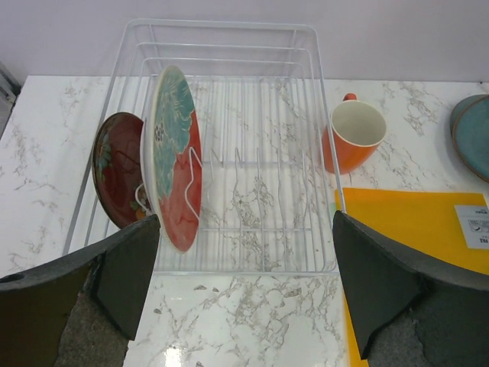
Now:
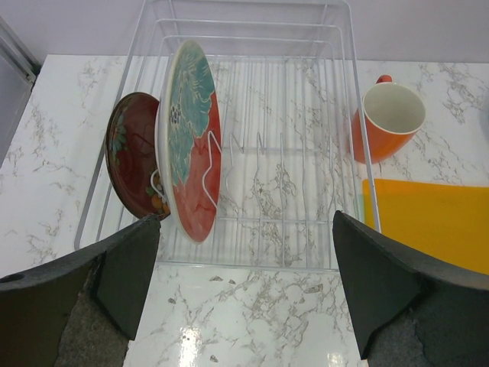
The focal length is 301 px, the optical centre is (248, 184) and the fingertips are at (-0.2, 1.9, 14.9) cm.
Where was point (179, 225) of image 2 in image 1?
[164, 235]
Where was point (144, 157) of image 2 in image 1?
[127, 173]
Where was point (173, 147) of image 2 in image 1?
[157, 162]
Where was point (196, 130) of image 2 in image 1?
[178, 146]
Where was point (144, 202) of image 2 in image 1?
[129, 215]
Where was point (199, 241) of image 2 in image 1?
[183, 251]
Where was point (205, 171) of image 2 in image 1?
[187, 185]
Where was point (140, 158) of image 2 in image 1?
[123, 174]
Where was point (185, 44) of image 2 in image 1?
[167, 69]
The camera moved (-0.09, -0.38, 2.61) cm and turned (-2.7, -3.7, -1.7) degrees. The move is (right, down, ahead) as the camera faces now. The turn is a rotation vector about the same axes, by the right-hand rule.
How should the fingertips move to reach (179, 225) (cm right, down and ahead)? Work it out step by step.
In image 1: (164, 235)
Lens distortion: small
Without the rotation = (164, 235) rotated by (2.7, 3.7, 1.7) degrees = (184, 218)
Disparity in y = 218 - 225 = -7 px, too small to triangulate
Depth by eye ≈ 26.3 cm
Right of the camera = (x - centre x) · depth / focal length = (179 - 248) · 26.3 / 301 = -6.0 cm
Down from the camera = (y - centre y) · depth / focal length = (225 - 184) · 26.3 / 301 = 3.6 cm
Offset = (right, down, depth) - fingertips = (-6.0, 3.6, 26.3) - (-0.2, 1.9, 14.9) = (-5.8, 1.7, 11.4) cm
If I closed now, would that point be between the fingertips? no
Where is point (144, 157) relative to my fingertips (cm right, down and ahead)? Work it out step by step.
In image 1: (127, 173)
Lens distortion: small
Without the rotation = (127, 173) rotated by (2.7, 3.7, 1.7) degrees = (149, 156)
Disparity in x = 149 - 144 = 5 px, too small to triangulate
Depth by eye ≈ 37.0 cm
Right of the camera ≈ -13.0 cm
Down from the camera ≈ -3.3 cm
Offset = (right, down, depth) - fingertips = (-13.0, -3.3, 37.0) - (-0.2, 1.9, 14.9) = (-12.8, -5.2, 22.1) cm
If I closed now, would that point be between the fingertips? no
